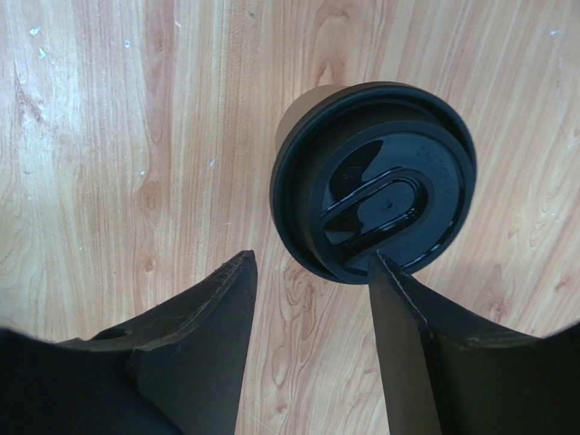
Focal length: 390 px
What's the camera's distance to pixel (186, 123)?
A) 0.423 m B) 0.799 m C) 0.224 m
C
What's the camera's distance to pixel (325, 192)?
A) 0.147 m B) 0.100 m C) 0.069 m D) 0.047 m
A
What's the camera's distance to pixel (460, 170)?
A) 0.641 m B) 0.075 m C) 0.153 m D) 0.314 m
C
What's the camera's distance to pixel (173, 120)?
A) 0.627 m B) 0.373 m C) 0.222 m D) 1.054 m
C
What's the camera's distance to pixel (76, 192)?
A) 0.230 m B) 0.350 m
A
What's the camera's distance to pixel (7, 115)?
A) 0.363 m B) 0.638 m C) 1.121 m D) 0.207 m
D
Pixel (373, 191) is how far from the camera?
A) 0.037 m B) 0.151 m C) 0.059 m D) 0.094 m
B
